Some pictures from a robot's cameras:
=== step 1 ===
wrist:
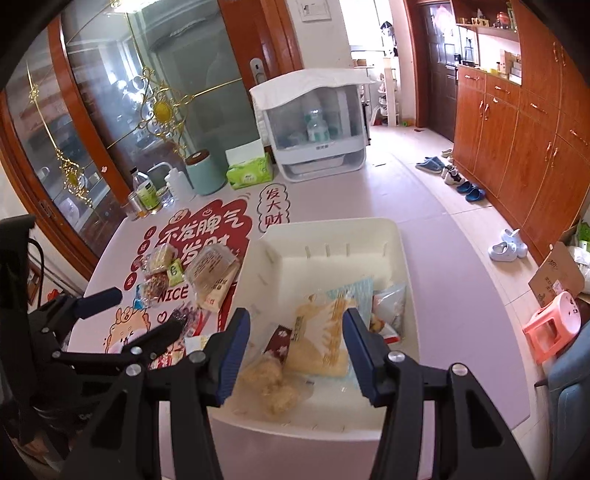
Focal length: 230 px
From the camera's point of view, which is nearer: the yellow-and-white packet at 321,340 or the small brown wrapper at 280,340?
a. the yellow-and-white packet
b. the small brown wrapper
a. the yellow-and-white packet
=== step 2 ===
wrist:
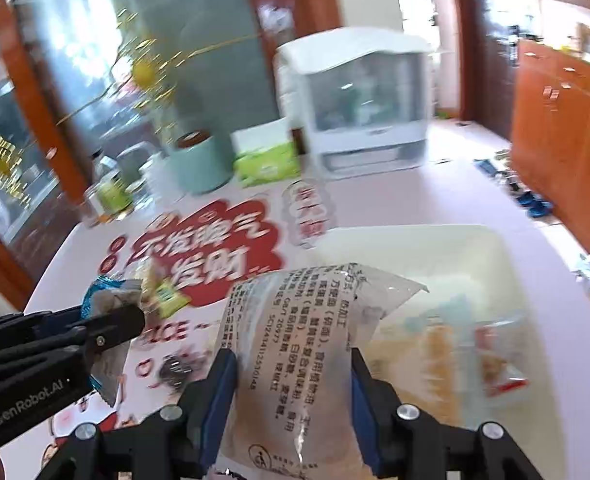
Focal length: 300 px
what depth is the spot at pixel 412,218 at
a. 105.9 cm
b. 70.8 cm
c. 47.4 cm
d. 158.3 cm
c. 47.4 cm
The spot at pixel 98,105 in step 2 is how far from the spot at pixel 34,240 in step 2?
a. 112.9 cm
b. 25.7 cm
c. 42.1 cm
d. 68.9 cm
a. 112.9 cm
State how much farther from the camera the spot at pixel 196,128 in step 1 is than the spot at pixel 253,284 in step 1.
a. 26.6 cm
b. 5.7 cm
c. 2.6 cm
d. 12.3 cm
a. 26.6 cm
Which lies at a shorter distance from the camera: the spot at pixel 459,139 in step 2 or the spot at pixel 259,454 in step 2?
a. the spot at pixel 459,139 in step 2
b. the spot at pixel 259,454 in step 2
b. the spot at pixel 259,454 in step 2
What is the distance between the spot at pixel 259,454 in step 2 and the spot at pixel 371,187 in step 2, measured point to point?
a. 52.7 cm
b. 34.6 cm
a. 52.7 cm
